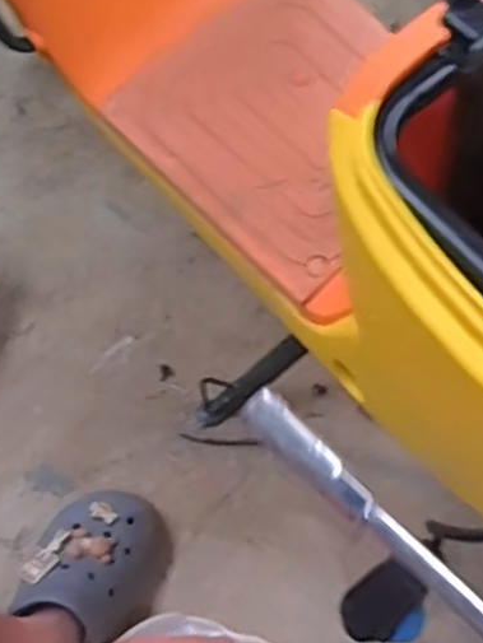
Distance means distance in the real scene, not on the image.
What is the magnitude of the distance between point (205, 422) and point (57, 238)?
1.044 ft

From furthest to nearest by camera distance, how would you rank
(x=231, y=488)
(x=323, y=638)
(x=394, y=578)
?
(x=231, y=488) > (x=323, y=638) > (x=394, y=578)

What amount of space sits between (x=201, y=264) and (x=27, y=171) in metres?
0.275

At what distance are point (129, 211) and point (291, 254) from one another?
0.384 m

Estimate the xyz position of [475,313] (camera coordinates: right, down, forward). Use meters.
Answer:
(0.096, -0.002, 0.341)

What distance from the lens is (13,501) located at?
31.80 inches

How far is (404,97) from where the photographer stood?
0.407 metres

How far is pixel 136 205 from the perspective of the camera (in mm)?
1052

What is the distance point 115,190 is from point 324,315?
0.455 m

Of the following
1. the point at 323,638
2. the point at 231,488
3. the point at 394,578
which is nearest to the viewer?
the point at 394,578

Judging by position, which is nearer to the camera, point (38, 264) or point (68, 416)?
point (68, 416)

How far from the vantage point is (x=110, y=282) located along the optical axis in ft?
3.221

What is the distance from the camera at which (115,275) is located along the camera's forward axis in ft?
3.245

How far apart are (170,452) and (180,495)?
0.162 feet

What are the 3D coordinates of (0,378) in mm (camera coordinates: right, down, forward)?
(-263, 63, 861)

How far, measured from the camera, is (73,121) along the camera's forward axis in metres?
1.114

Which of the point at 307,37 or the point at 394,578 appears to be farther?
the point at 307,37

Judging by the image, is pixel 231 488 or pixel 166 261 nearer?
pixel 231 488

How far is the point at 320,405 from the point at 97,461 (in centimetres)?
26.5

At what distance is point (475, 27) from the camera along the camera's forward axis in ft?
1.320

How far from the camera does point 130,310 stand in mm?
954

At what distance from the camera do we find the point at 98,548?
2.427ft

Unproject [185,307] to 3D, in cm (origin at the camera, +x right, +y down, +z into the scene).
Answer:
(-6.9, -1.5, 96.4)
